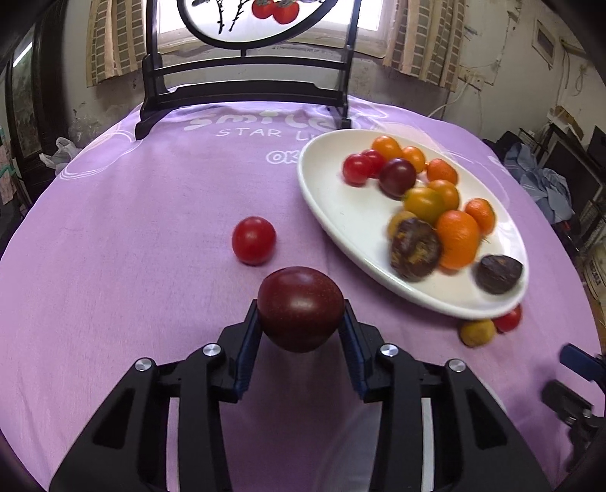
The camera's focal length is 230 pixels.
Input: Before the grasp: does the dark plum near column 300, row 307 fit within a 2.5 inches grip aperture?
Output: Yes.
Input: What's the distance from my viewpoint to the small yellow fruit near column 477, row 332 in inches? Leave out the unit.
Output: 4.7
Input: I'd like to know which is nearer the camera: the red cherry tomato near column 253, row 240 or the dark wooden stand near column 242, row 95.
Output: red cherry tomato
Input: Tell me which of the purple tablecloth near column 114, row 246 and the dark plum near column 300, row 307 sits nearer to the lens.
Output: dark plum
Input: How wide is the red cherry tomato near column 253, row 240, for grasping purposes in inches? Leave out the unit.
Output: 1.2
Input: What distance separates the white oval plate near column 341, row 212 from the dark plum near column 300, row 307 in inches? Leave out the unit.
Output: 4.6
